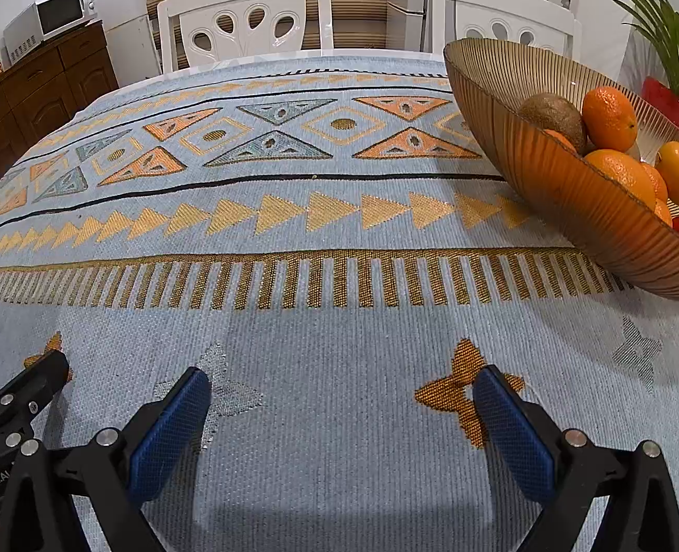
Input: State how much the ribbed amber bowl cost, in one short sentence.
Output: I can't tell the bowl's price from the photo.
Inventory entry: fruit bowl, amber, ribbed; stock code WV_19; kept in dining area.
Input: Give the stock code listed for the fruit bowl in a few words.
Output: Stock code WV_19
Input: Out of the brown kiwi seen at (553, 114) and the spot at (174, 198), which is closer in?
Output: The brown kiwi seen at (553, 114)
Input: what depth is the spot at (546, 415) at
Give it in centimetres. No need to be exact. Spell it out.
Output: Seven centimetres
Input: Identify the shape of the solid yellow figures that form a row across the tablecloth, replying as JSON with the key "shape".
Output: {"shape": "triangle"}
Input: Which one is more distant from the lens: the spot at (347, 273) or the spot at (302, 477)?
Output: The spot at (347, 273)
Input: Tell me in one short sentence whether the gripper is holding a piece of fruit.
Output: No, the gripper isn't holding any fruit.
